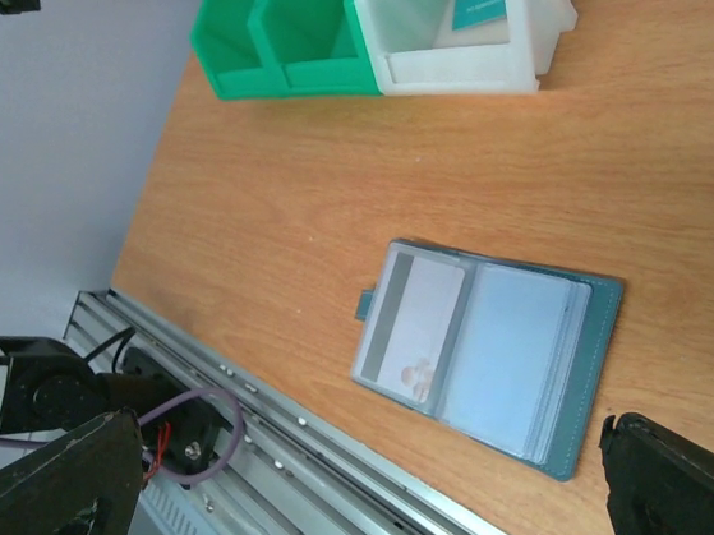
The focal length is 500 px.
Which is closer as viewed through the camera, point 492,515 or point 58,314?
point 492,515

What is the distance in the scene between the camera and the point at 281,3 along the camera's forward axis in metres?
0.410

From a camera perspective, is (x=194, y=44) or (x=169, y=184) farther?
(x=169, y=184)

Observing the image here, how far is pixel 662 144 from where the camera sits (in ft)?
0.831

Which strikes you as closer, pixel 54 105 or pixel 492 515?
pixel 492 515

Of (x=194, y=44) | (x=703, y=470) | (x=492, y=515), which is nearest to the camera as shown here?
(x=703, y=470)

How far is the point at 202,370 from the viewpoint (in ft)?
1.577

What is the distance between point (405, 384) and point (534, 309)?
93 mm

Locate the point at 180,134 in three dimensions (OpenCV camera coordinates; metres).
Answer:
(-0.221, -0.167, 0.631)

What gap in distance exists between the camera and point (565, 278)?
260mm

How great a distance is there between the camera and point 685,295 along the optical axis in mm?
232

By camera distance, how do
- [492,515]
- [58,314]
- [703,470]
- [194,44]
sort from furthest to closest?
[58,314], [194,44], [492,515], [703,470]

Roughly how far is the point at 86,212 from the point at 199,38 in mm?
340

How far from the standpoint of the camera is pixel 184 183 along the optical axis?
593mm

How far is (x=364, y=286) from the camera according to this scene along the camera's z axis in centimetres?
36.7

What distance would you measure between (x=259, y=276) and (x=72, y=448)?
379mm

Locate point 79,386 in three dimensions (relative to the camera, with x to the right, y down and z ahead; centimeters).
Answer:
(-22.6, 9.7, 41.2)

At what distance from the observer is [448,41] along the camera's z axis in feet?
1.186

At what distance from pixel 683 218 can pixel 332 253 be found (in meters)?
0.238

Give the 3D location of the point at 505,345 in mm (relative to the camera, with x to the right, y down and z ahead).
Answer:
(80, 42, 271)

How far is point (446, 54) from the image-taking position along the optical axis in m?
0.305

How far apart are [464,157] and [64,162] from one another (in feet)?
1.876

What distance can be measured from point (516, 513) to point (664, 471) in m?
0.215
